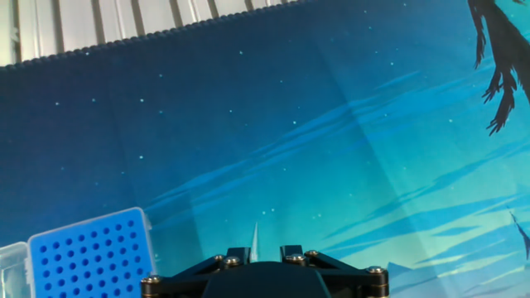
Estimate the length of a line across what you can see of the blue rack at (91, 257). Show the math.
Actual span ≈ 8.5 cm
Opposite edges: (30, 264), (152, 250)
Span in pixels = √((152 - 30)² + (264 - 250)²) = 123 px
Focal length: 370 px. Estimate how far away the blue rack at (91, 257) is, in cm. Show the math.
Distance from the camera = focal length · actual span / span in pixels = 370 · 8.5 / 123 = 25.6 cm
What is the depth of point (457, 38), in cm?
42.4
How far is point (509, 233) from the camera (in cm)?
34.3
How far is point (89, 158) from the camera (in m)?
0.335
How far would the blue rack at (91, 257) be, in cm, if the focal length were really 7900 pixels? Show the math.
Distance from the camera = focal length · actual span / span in pixels = 7900 · 8.5 / 123 = 545.9 cm
